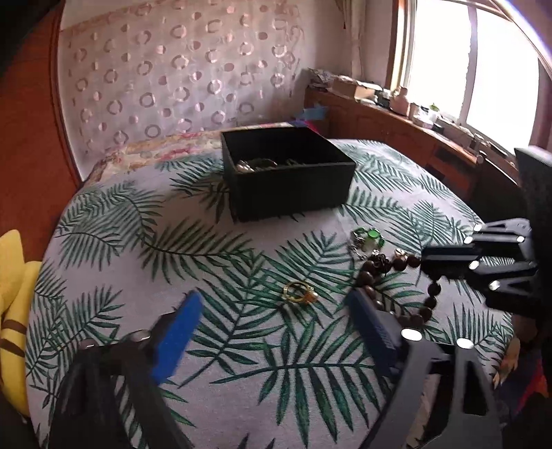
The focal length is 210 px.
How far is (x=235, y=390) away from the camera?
0.341 ft

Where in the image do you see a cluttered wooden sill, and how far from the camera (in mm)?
(412,120), 1098 mm

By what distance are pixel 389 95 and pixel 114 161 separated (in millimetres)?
2109

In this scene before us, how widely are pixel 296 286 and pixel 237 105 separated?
6.873ft

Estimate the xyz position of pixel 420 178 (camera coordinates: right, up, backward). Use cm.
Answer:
(27.9, 11.0, -32.9)

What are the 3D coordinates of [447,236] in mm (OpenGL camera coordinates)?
(233, -2, -217)

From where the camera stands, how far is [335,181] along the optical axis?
210 mm

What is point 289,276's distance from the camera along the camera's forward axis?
16.9cm

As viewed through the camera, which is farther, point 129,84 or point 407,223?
point 129,84

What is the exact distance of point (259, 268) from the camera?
173 millimetres

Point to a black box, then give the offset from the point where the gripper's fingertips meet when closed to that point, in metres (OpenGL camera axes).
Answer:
(288, 176), offset (0.012, 0.088, -0.057)

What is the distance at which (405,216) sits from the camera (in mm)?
236

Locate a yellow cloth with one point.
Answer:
(13, 276)

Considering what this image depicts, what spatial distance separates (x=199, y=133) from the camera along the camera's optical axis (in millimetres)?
1218

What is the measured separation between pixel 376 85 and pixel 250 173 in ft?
6.515

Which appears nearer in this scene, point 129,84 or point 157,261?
point 157,261

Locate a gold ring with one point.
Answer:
[298, 292]

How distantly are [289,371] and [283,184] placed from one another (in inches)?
6.07

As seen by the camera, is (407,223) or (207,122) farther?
(207,122)

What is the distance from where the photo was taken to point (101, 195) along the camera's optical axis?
24.3 centimetres

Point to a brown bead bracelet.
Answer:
(374,269)

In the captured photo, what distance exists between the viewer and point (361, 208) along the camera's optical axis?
23.9cm
